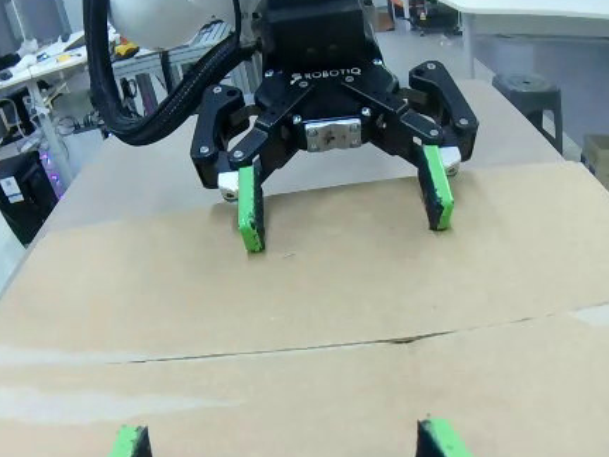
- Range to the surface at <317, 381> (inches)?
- 7 inches
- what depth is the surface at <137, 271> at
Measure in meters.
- 0.27 meters
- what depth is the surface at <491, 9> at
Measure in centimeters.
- 116 centimeters
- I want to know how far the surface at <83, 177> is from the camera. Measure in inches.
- 25 inches
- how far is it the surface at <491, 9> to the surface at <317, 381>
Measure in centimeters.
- 126 centimeters
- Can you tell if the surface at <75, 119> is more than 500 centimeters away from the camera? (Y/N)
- N
